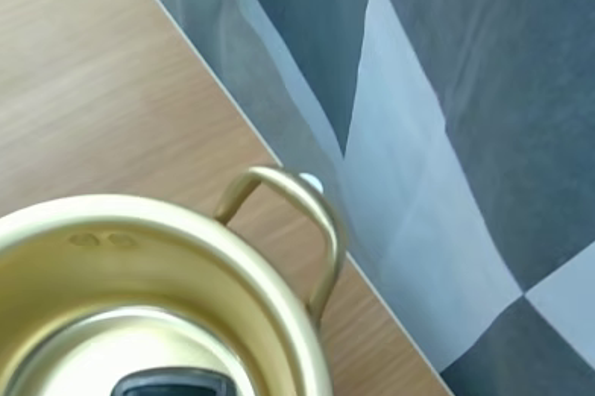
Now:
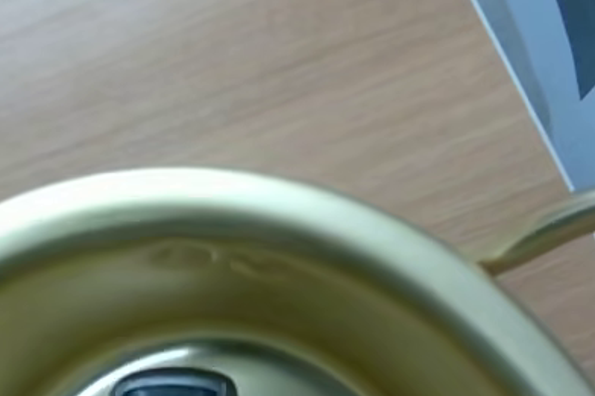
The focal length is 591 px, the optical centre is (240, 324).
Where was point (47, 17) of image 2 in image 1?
[2, 148]
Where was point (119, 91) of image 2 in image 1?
[47, 182]
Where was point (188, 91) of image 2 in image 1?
[87, 177]
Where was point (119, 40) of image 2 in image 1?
[44, 155]
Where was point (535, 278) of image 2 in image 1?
[294, 250]
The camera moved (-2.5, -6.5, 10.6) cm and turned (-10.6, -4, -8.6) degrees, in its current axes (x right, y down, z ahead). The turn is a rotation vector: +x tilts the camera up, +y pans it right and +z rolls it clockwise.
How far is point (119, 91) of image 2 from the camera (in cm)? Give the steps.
In image 1: (47, 182)
Lens distortion: small
Corrected for the turn = (47, 182) rotated by (10.6, 4, 8.6) degrees = (113, 38)
Parallax in y = 38 − 91 = -53 px
Pixels from centre = 38 − 324 = -286 px
Depth = (focal length × move down − pixels from centre × move ahead) / parallax = (591 × (-6.5) − (-286) × 10.6) / (-53) = (-3841.5 − (-3031.6)) / (-53) = -809.9 / (-53) = 15.3 cm
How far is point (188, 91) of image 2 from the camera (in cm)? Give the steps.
In image 1: (87, 177)
Lens distortion: small
Corrected for the turn = (87, 177) rotated by (10.6, 4, 8.6) degrees = (155, 37)
Parallax in y = 37 − 91 = -54 px
Pixels from centre = 37 − 324 = -287 px
Depth = (focal length × move down − pixels from centre × move ahead) / parallax = (591 × (-6.5) − (-287) × 10.6) / (-54) = (-3841.5 − (-3042.2)) / (-54) = -799.3 / (-54) = 14.8 cm
